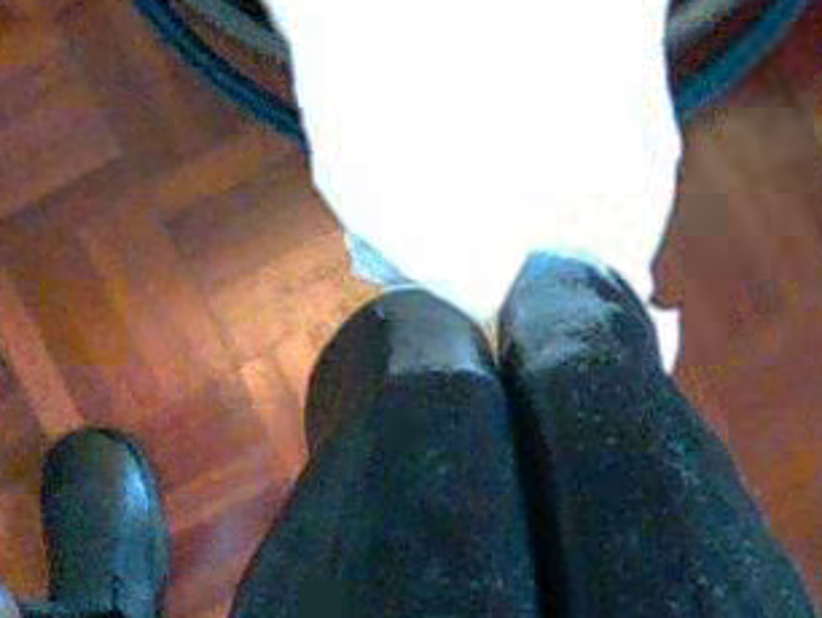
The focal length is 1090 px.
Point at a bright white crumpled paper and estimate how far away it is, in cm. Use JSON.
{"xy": [466, 47], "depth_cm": 10.7}
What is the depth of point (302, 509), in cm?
6.3
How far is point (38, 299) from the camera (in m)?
0.659
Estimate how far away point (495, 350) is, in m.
0.085
